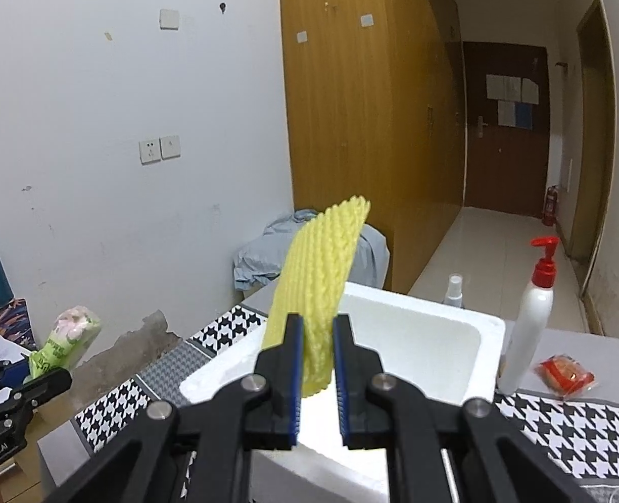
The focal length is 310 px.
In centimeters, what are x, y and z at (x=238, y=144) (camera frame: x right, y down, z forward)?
(-32.3, -47.9, 131.3)

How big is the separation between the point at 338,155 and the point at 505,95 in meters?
2.74

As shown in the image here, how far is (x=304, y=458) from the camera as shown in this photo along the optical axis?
0.416 ft

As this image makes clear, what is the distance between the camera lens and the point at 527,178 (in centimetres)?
288.8

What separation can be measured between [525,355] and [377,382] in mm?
315

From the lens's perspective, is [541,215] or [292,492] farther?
[541,215]

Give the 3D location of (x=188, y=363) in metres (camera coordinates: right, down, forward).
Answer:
(-0.181, 0.168, 0.417)

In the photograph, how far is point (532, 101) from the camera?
2501mm

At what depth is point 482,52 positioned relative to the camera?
2606 millimetres

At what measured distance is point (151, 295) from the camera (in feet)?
3.61

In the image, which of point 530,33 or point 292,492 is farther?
point 530,33

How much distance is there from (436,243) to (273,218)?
1.47m

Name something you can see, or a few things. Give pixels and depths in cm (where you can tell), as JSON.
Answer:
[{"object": "white pump bottle", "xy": [531, 319], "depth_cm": 26.3}, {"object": "yellow foam net sleeve", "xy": [317, 287]}, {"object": "red packet", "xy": [565, 373], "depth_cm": 27.6}, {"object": "open white foam box", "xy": [478, 343], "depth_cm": 19.6}, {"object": "small spray bottle", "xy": [454, 291], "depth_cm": 34.3}]

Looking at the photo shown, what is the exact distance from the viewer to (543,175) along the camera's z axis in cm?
274.9

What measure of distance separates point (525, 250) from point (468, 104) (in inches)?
73.63

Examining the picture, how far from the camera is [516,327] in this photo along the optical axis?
0.28 meters

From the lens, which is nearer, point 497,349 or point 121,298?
point 497,349

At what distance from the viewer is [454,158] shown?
262.2 centimetres
